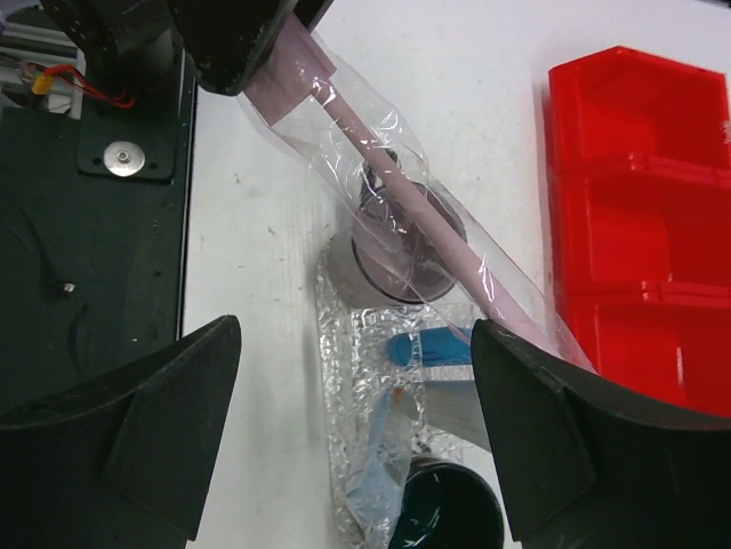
In which lateral direction, left or right, does the dark mug at (450,509) sit relative to the gripper? right
